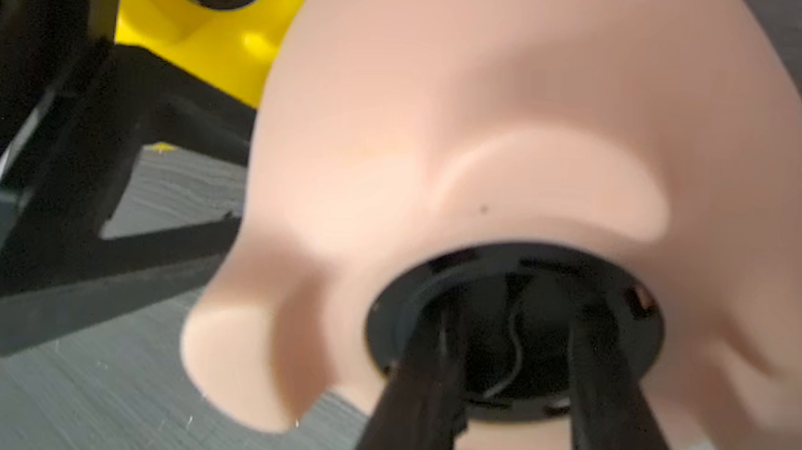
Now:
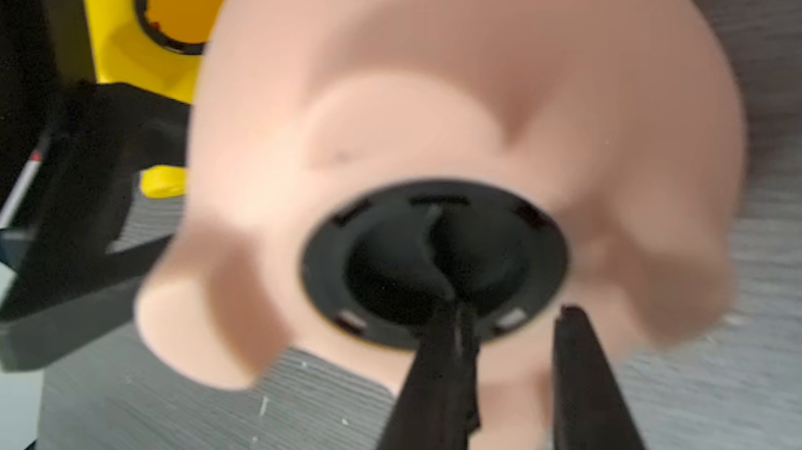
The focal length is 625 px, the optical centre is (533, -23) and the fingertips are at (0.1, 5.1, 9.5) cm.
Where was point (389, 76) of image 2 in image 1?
[559, 131]
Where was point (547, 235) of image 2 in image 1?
[649, 322]
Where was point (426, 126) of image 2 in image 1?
[577, 190]
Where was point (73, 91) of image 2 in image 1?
[91, 47]
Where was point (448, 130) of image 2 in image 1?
[597, 198]
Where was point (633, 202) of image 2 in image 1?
[751, 302]
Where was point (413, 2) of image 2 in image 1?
[566, 47]
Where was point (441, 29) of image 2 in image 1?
[600, 84]
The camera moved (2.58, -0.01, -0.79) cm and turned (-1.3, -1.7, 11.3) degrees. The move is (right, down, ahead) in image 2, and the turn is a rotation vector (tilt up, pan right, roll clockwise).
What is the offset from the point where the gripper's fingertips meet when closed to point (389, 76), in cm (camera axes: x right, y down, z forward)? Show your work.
In image 1: (559, 131)
Lens distortion: small
With the camera's turn undone = (559, 131) rotated by (1.3, 1.7, -11.3) degrees = (606, 107)
Disparity in x = 606 - 389 = 217 px
Pixels from centre = 606 - 533 = 73 px
Depth = (focal length * move right - pixels from centre * move ahead) / disparity = (625 * 2.58 - 73 * (-0.79)) / 217 = (1612.5 - (-57.67)) / 217 = 1670.17 / 217 = 7.7 cm
Right of the camera = (x - centre x) * depth / focal length = (389 - 533) * 7.7 / 625 = -1.8 cm
Down from the camera = (y - centre y) * depth / focal length = (76 - (-23)) * 7.7 / 625 = 1.2 cm
Offset = (right, down, depth) - fingertips = (-1.8, 1.2, 7.7) - (0.1, 5.1, 9.5) = (-1.9, -3.9, -1.8) cm
Between the fingers? no
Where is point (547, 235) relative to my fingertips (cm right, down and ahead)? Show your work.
In image 1: (649, 322)
Lens distortion: small
With the camera's turn undone = (649, 322) rotated by (1.3, 1.7, -11.3) degrees = (731, 275)
Disparity in x = 731 - 547 = 184 px
Pixels from centre = 731 - 533 = 198 px
Depth = (focal length * move right - pixels from centre * move ahead) / disparity = (625 * 2.58 - 198 * (-0.79)) / 184 = (1612.5 - (-156.42)) / 184 = 1768.92 / 184 = 9.6 cm
Right of the camera: about 0.2 cm
Down from the camera: about 3.7 cm
Offset = (right, down, depth) - fingertips = (0.2, 3.7, 9.6) - (0.1, 5.1, 9.5) = (0.1, -1.4, 0.1) cm
Between the fingers? maybe
